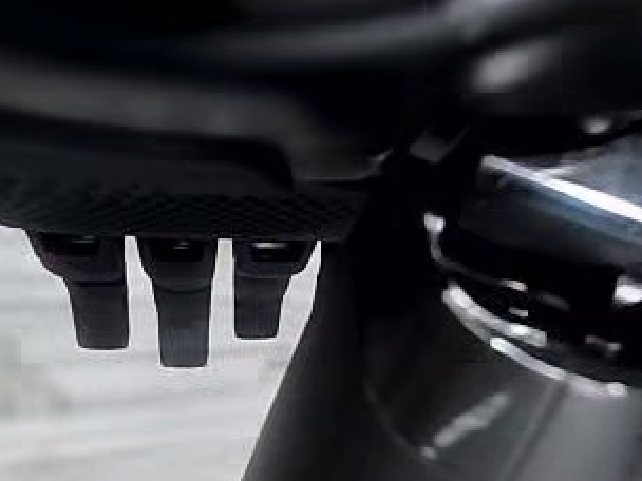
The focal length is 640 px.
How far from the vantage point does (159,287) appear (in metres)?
0.161

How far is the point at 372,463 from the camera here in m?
0.062

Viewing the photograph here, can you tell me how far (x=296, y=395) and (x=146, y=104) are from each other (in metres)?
0.036

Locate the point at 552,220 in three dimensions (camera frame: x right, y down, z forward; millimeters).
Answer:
(21, -1, 62)

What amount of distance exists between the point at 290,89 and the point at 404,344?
0.083 ft

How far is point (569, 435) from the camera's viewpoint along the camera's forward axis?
0.058m

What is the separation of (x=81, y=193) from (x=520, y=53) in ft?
0.153

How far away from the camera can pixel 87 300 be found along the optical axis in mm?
152

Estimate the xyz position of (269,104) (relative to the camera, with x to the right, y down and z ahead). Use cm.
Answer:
(-0.5, -1.1, 5.7)

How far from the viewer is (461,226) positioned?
0.207 ft

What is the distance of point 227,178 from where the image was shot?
0.220 ft

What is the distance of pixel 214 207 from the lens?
0.253 ft

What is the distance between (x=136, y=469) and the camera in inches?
21.90

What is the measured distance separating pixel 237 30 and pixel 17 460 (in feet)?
1.830

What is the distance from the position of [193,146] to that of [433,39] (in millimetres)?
22

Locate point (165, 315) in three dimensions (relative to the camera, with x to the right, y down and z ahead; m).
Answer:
(-0.046, 0.022, 0.187)

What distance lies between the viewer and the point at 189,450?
587 millimetres

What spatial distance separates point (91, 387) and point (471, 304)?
0.556 metres
